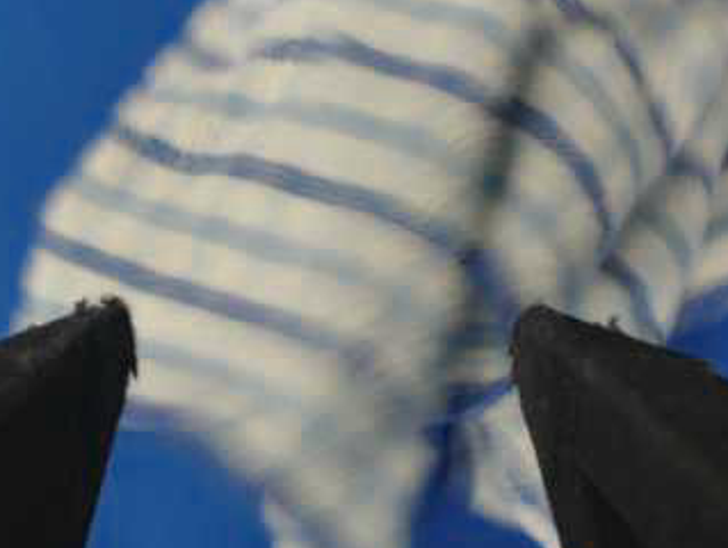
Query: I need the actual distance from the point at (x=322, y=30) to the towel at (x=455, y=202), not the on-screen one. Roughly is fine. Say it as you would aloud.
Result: Forty-two millimetres.
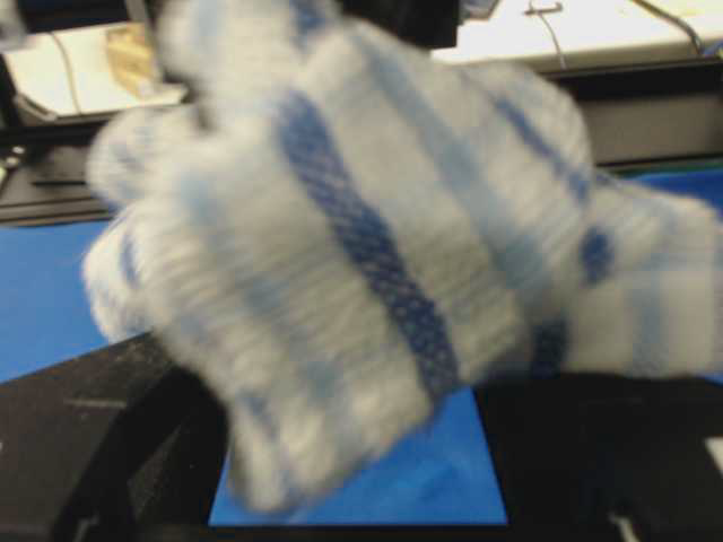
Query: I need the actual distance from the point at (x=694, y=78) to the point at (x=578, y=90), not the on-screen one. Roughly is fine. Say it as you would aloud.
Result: One hundred twelve millimetres.
